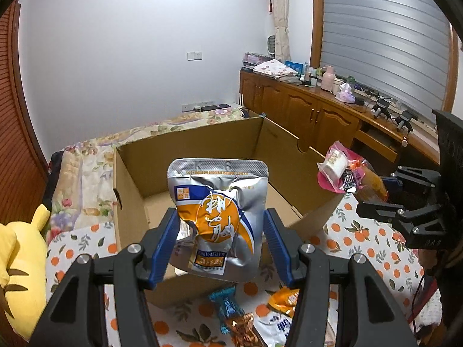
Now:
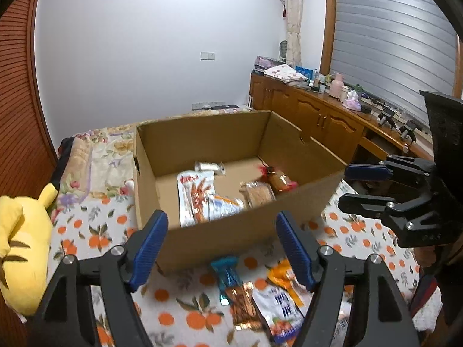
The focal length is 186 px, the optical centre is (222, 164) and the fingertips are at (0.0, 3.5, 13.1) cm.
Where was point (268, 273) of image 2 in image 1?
[269, 299]
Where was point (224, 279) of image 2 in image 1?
[223, 310]
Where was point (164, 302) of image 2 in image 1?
[164, 335]
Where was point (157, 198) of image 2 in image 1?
[146, 223]
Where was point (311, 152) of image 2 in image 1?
[310, 161]
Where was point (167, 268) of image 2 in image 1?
[163, 301]
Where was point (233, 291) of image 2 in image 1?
[233, 323]
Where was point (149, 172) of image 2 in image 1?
[134, 195]
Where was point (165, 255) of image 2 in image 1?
[162, 287]
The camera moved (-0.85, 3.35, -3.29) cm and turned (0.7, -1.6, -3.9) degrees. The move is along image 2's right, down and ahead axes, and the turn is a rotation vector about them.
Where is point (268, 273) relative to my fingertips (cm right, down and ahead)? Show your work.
Same point in image 1: (269, 299)
Lens distortion: too large to triangulate
Depth by eye ≈ 21.9 cm
Right of the camera ≈ 6.3 cm
Down from the camera ≈ 15.2 cm
From the fingertips = (right, down, depth) − fingertips = (6.3, 15.2, 21.9) − (0.0, 3.5, 13.1) = (6.3, 11.7, 8.8) cm
Between the fingers? no
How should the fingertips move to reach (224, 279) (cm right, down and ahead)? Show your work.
Same point in image 1: (223, 310)
Lens distortion: too large to triangulate
Depth by eye ≈ 21.0 cm
Right of the camera ≈ 0.2 cm
Down from the camera ≈ 15.2 cm
From the fingertips = (right, down, depth) − fingertips = (0.2, 15.2, 21.0) − (0.0, 3.5, 13.1) = (0.2, 11.7, 7.9) cm
Between the fingers? no
